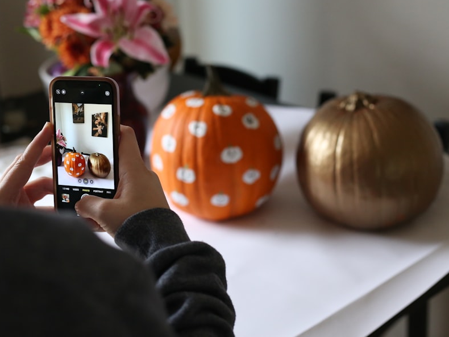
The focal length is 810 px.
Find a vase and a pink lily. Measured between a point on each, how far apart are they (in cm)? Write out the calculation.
Vase: pixel (132, 109), depth ≈ 138.0 cm
Pink lily: pixel (120, 24), depth ≈ 132.9 cm
Gap in the image plane ≈ 13.7 cm
Depth gap = 138.0 − 132.9 = 5.1 cm
Straight-line distance = √(gap in the image plane² + depth gap²) = √(13.7² + 5.1²) = 14.6 cm
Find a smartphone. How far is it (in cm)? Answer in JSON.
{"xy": [84, 138], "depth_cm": 93.0}
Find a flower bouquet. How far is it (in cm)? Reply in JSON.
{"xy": [105, 31], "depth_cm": 132.5}
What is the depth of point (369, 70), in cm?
167.6
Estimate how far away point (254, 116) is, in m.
1.263
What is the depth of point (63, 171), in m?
0.941
